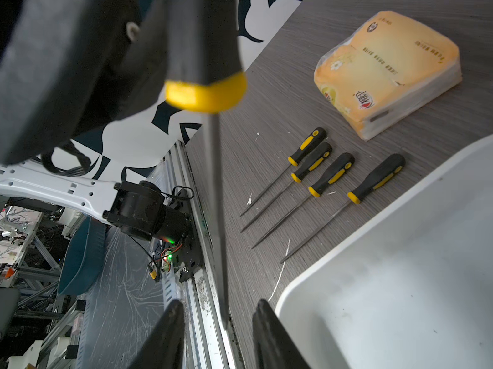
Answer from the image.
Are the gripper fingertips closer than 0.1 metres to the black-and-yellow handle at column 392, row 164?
no

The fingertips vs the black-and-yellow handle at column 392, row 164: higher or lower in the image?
lower

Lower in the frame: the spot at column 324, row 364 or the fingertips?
the spot at column 324, row 364

